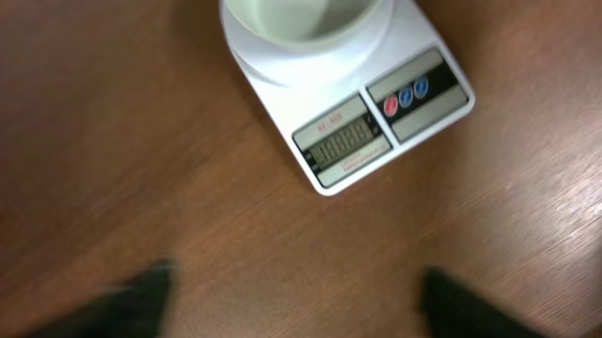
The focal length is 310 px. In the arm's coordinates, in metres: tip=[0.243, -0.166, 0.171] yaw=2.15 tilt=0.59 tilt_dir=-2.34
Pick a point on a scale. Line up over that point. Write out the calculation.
Scale: pixel (360, 97)
Where the gripper would land: (329, 230)
Error right in the picture: about 0.027 m
Error up in the picture: about 0.113 m
Picture right, in the arm's axes = (cos(yaw), sin(yaw)) = (cos(2.15), sin(2.15)) = (-0.547, 0.837)
Picture up, in the arm's axes = (-sin(yaw), cos(yaw)) = (-0.837, -0.547)
Move = error right * picture right + error up * picture up = 0.027 * (-0.547, 0.837) + 0.113 * (-0.837, -0.547) = (-0.109, -0.039) m
New position = tip + move = (0.243, -0.166) + (-0.109, -0.039) = (0.134, -0.205) m
Distance to move = sqrt((-0.109)^2 + (-0.039)^2) = 0.116 m
Already lined up (within 0.02 m)? 0.116 >= 0.02, so no
